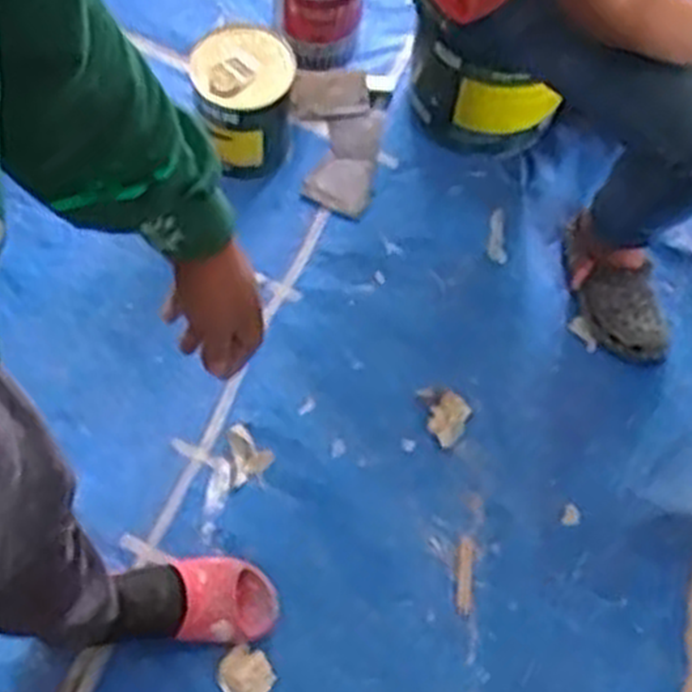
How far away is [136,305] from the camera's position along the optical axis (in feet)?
5.468

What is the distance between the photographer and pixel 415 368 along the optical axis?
166.6 cm

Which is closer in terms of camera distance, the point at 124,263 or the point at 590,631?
the point at 590,631

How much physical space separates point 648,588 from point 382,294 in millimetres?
615

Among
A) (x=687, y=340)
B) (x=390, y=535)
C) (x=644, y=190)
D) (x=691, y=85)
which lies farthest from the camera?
(x=687, y=340)

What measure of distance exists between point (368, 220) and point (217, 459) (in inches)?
19.55

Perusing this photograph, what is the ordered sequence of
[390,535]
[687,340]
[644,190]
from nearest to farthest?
1. [644,190]
2. [390,535]
3. [687,340]

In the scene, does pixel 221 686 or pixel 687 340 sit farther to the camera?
pixel 687 340

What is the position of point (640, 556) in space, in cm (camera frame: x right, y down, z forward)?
(43.7, 31.3, 154.7)

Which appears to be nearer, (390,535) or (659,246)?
(390,535)

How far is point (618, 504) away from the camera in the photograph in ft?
5.132

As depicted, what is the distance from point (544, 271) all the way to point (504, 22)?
47.4cm

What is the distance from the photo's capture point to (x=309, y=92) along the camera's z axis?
6.084 feet

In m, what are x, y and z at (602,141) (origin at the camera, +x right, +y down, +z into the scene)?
(0.455, -0.363, 1.843)

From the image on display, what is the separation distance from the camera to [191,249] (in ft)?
2.330

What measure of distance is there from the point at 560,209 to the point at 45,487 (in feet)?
3.763

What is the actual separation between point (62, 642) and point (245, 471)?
0.390 m

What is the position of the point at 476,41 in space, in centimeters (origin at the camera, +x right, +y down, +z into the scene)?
(19.3, -45.0, 152.3)

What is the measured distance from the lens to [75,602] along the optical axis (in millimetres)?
1289

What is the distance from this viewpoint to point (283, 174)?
1795 millimetres

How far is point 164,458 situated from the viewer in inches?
62.34

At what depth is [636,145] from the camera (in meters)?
1.342

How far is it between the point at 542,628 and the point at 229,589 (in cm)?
45.8
